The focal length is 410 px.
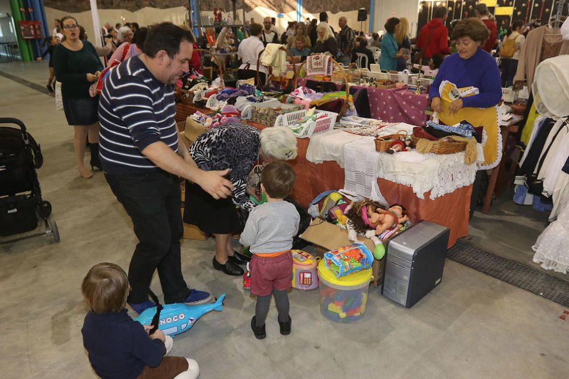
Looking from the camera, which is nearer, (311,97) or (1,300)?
(1,300)

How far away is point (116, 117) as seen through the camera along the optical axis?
201 cm

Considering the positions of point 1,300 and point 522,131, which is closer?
point 1,300

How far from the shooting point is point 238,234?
3482 mm

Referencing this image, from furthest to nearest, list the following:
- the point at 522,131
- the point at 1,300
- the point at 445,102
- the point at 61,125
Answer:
1. the point at 61,125
2. the point at 522,131
3. the point at 445,102
4. the point at 1,300

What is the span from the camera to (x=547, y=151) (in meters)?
3.42

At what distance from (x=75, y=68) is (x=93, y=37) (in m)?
14.5

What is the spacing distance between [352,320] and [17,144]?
3.00m

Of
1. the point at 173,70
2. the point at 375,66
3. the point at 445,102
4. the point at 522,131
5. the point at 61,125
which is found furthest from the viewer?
the point at 61,125

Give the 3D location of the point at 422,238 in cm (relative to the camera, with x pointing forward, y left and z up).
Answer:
(266, -90, -32)

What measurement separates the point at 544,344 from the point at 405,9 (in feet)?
66.2

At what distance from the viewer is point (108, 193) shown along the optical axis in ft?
15.1

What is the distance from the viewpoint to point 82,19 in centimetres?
1655

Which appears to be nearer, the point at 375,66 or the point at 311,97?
the point at 311,97

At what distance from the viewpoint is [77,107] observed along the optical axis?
14.9 ft

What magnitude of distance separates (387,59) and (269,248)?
17.4ft

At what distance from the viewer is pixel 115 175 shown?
2135 mm

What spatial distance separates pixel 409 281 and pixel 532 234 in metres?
1.75

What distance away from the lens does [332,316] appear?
259 cm

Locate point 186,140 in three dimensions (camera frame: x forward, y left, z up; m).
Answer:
(4.36, 1.05, 0.52)

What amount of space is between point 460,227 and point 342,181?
105 centimetres

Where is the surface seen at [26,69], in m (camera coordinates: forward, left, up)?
(15.27, 9.65, 4.48)

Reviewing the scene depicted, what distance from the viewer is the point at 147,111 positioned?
1.93 m
